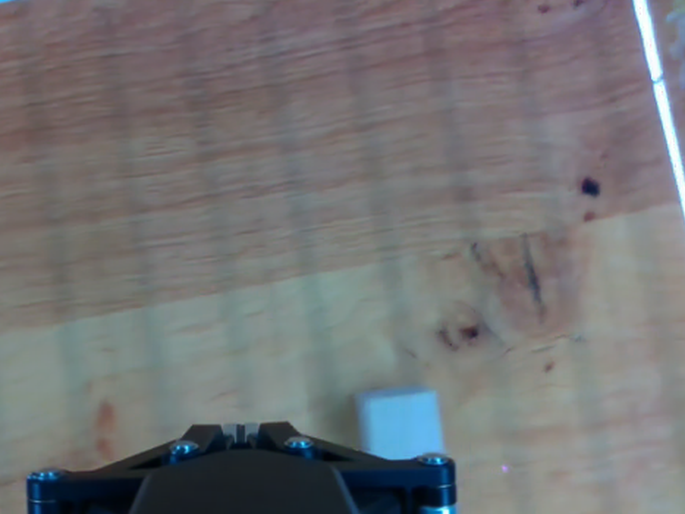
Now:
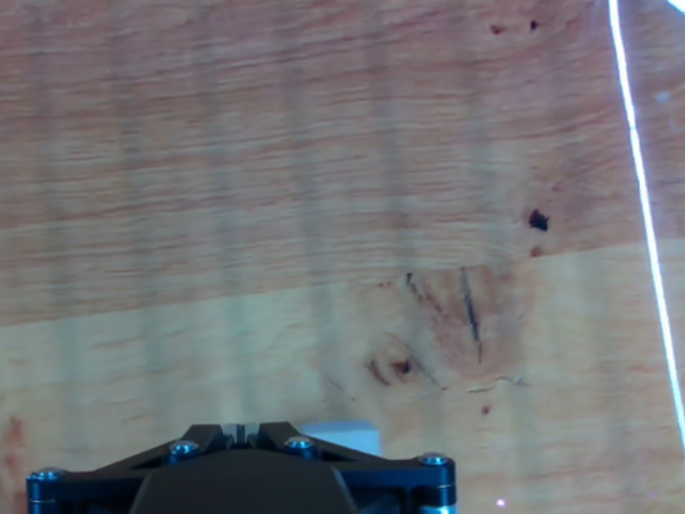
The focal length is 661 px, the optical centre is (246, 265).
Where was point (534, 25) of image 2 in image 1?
[578, 3]
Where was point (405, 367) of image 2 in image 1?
[473, 332]
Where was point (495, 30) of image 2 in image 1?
[541, 9]
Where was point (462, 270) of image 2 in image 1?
[523, 238]
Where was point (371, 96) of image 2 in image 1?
[428, 78]
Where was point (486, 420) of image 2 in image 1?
[549, 376]
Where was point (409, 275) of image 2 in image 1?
[474, 245]
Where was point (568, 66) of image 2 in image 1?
[609, 42]
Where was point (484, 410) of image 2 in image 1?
[547, 367]
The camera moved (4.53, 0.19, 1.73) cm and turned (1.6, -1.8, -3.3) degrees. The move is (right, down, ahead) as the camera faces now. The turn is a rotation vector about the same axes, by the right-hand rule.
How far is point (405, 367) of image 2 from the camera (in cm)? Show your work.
Match in image 1: (473, 332)
Lens distortion: small
With the camera's turn undone = (473, 332) rotated by (-1.6, 1.8, 3.3) degrees = (492, 365)
Disparity in x = 492 - 405 = 87 px
Pixels from centre = 492 - 246 = 246 px
Depth = (focal length * move right - pixels from centre * move ahead) / disparity = (661 * 4.53 - 246 * 1.73) / 87 = (2994.33 - 425.58) / 87 = 2568.75 / 87 = 29.5 cm
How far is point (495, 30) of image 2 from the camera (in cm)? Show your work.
Match in image 1: (541, 9)
Lens distortion: small
With the camera's turn undone = (541, 9) rotated by (-1.6, 1.8, 3.3) degrees = (577, 44)
Disparity in x = 577 - 495 = 82 px
Pixels from centre = 577 - 246 = 331 px
Depth = (focal length * move right - pixels from centre * move ahead) / disparity = (661 * 4.53 - 331 * 1.73) / 82 = (2994.33 - 572.63) / 82 = 2421.7 / 82 = 29.5 cm
